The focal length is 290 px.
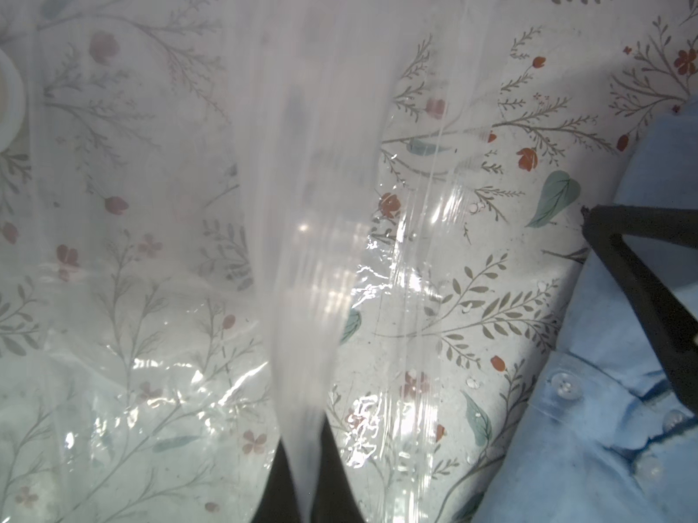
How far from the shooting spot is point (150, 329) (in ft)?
0.476

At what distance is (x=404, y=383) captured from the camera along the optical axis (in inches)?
6.46

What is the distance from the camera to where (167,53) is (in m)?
0.138

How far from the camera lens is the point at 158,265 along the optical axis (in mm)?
144

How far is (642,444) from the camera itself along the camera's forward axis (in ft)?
0.518

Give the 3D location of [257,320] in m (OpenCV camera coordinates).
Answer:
(-0.050, 0.029, 0.152)

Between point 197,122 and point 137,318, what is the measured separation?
10.2 cm

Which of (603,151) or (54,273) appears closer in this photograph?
(54,273)

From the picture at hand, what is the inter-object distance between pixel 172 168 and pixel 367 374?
145 millimetres

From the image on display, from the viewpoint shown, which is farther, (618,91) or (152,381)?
(618,91)

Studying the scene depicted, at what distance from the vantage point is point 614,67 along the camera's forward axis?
0.166m

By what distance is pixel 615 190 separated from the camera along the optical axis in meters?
0.171

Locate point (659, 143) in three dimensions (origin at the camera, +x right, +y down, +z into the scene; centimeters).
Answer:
(14.8, -5.3, 16.1)

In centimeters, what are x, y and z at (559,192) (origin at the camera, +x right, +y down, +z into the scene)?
(10.8, -3.4, 16.7)

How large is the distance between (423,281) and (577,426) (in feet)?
0.316

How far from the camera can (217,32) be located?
0.461 feet

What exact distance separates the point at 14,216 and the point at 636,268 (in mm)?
296

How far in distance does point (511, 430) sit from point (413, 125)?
0.163 meters

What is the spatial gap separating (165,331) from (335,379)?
0.310 feet

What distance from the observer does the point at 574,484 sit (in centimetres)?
15.8
